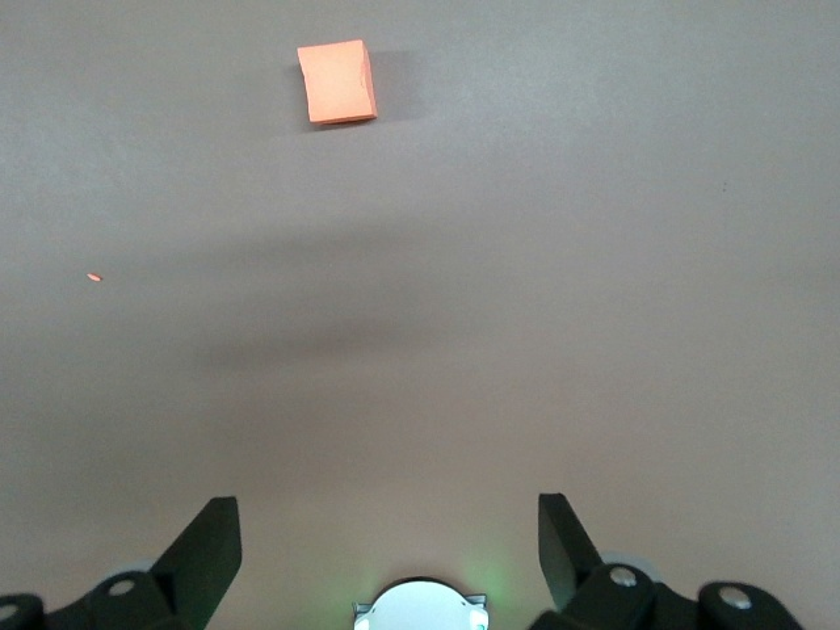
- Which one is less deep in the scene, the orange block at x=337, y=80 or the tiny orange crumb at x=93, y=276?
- The orange block.
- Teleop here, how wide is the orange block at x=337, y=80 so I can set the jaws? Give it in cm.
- ~6.2 cm.
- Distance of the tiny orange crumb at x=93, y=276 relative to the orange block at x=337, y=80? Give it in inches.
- ~14.0 in.
